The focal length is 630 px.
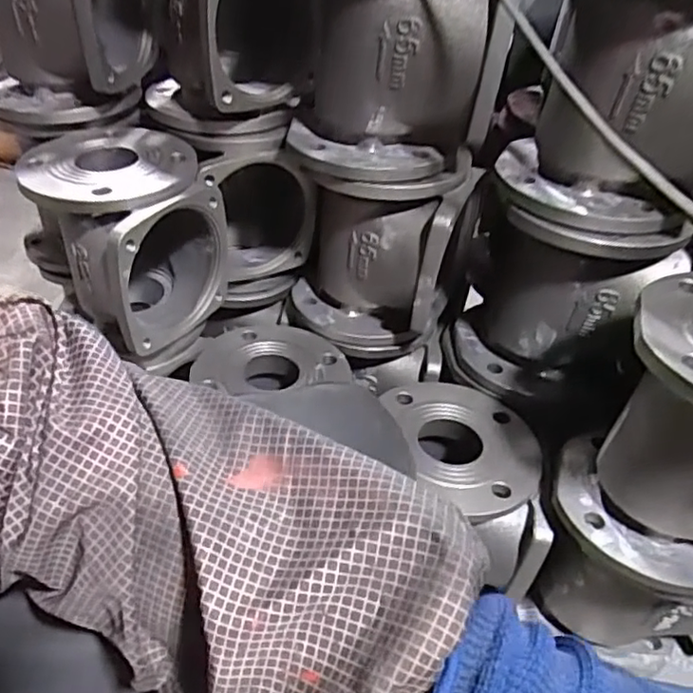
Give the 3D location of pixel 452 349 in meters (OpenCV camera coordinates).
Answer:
(0.117, 0.007, 0.748)

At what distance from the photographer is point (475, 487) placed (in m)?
0.613

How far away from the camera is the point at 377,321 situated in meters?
0.773

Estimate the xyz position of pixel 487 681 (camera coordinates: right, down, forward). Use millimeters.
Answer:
(39, 94, 174)

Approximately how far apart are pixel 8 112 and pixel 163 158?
213mm

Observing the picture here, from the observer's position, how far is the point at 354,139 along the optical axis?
644mm

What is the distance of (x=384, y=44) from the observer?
57.8 cm

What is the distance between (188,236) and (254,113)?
145 mm

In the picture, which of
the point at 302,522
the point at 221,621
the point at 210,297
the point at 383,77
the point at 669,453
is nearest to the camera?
the point at 221,621

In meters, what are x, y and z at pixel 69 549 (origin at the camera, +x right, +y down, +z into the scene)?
(-0.098, 0.072, 0.209)

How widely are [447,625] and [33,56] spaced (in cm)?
72.1

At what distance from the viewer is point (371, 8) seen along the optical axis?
57.7 centimetres

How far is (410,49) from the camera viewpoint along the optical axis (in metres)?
0.577

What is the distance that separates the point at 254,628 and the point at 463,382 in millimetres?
562

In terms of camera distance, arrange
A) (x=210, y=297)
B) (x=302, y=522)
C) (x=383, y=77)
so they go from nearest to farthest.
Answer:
(x=302, y=522) → (x=383, y=77) → (x=210, y=297)

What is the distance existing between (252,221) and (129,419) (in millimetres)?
696

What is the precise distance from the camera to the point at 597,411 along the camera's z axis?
2.177 feet

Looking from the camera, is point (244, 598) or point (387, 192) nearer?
point (244, 598)

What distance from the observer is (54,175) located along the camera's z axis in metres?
0.598

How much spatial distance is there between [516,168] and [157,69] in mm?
418

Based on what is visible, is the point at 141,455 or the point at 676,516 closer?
the point at 141,455

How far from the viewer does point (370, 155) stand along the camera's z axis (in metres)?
0.637

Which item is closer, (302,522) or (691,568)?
(302,522)
